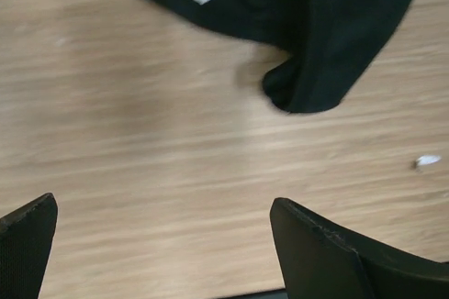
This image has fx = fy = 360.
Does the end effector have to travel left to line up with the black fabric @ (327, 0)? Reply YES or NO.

NO

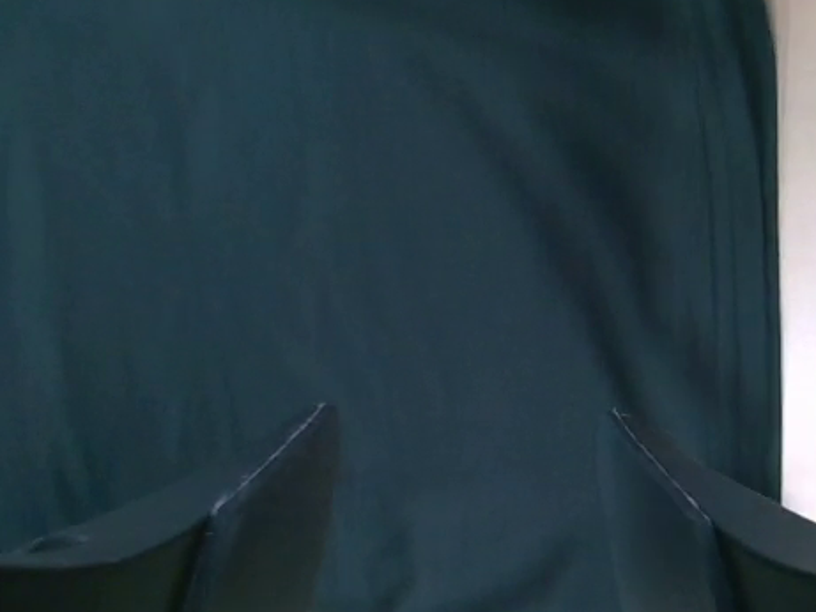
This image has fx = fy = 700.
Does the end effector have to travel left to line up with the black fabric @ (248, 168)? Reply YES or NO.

YES

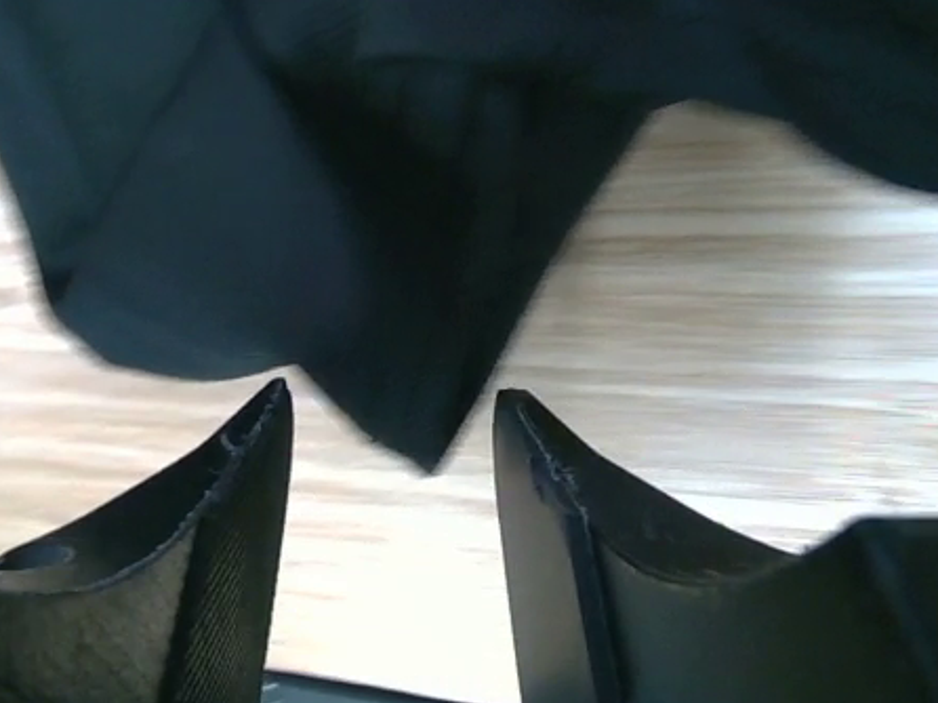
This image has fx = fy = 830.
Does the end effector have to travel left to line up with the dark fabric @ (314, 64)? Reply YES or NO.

YES

